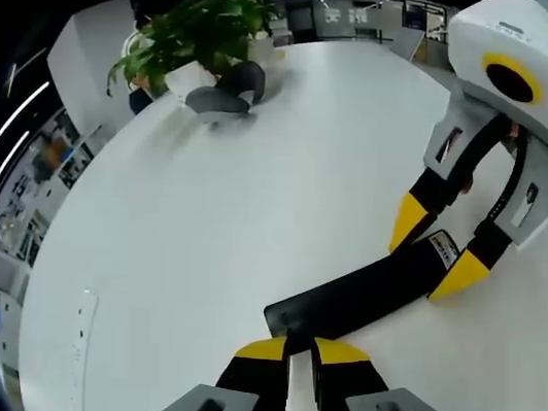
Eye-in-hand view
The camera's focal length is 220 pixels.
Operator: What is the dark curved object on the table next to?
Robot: the potted plant
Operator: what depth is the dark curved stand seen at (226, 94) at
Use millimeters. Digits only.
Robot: 298
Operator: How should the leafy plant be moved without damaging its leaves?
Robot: hold it by its pot
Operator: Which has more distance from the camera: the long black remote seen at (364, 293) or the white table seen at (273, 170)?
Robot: white table
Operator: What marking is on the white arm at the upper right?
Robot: a black circle ringed in yellow
